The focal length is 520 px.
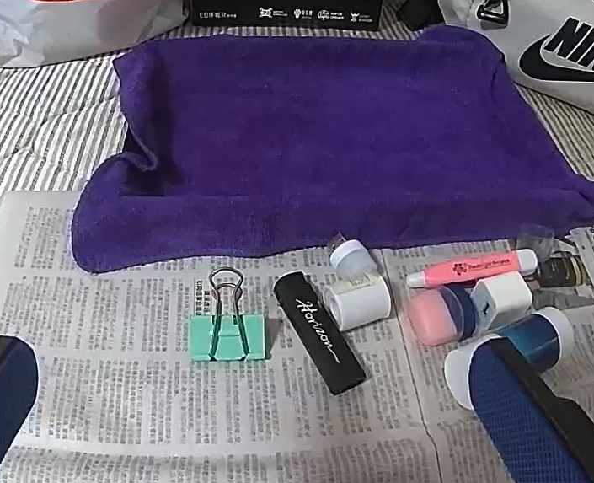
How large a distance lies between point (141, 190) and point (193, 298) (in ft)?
0.269

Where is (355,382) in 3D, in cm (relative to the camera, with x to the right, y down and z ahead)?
(3.2, 7.7, 27.6)

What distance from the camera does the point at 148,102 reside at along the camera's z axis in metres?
0.381

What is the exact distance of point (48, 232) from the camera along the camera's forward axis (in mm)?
328

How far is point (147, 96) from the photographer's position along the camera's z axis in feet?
1.267

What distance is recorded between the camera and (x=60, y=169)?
37.5cm

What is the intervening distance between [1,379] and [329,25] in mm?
531

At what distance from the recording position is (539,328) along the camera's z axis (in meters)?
0.271

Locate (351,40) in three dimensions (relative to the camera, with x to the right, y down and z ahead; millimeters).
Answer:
(53, -185, 453)

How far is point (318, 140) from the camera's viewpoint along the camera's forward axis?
40.5 centimetres

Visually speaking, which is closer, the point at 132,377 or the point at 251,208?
the point at 132,377

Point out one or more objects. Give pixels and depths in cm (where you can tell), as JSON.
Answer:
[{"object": "rounded pink plastic container", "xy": [436, 314], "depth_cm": 29.5}, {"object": "slim pink highlighter pen", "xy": [469, 271], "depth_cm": 31.7}, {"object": "white cap", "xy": [524, 340]}, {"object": "plush purple folded towel", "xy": [330, 148], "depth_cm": 39.9}, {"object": "small white cylindrical jar", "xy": [361, 297], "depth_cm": 29.1}]

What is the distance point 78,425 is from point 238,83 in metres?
0.320

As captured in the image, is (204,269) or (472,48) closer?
(204,269)

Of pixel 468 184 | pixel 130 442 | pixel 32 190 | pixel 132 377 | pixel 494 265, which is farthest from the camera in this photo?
pixel 468 184

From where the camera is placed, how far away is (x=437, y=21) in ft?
1.839

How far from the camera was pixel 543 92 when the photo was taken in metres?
0.484

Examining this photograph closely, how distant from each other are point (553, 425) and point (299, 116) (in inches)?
14.64
